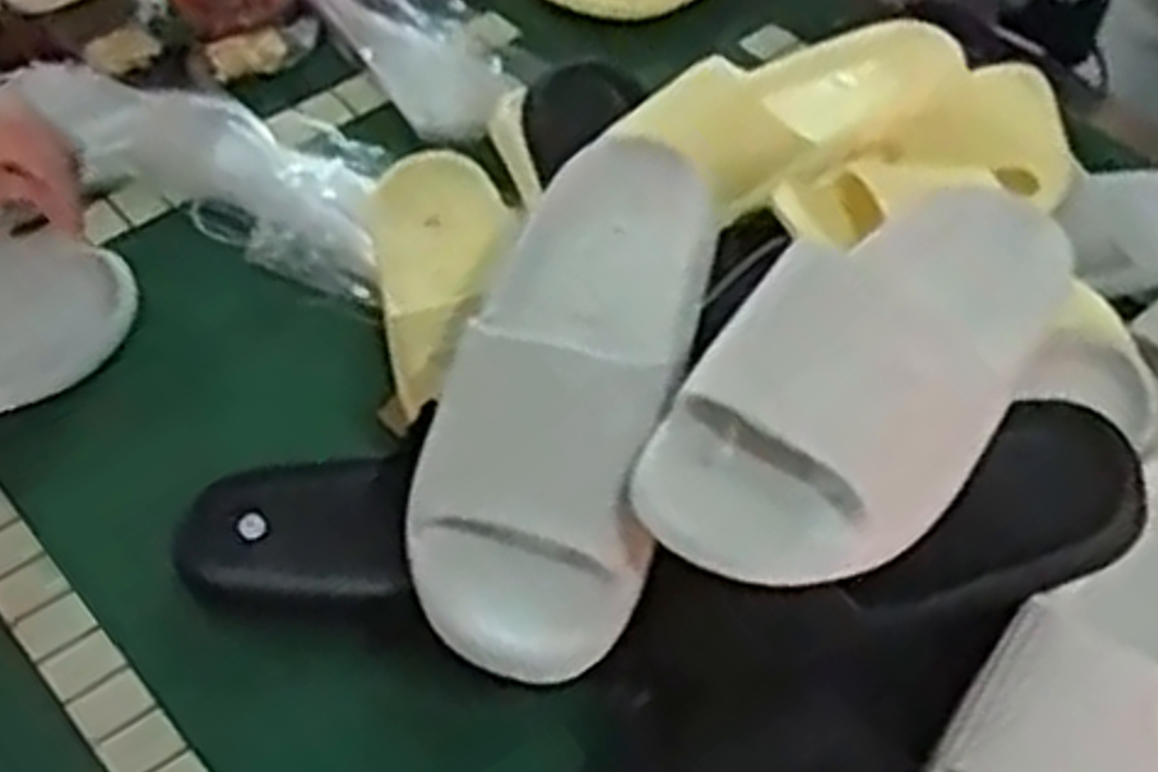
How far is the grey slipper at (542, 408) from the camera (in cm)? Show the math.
Edges: (611, 134), (498, 678)
True span parallel to the image plane ≈ 25.6 cm
Apparent span = √((611 − 498)² + (678 − 134)²) = 556 px
Focal length ≈ 1620 px
Distance = focal length × true span / apparent span = 1620 × 25.6 / 556 = 74.6 cm
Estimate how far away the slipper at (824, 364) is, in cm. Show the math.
Edges: (975, 189), (736, 584)
True span parallel to the image plane ≈ 20.2 cm
Apparent span = √((975 − 736)² + (584 − 189)²) = 462 px
Distance = focal length × true span / apparent span = 1620 × 20.2 / 462 = 70.8 cm
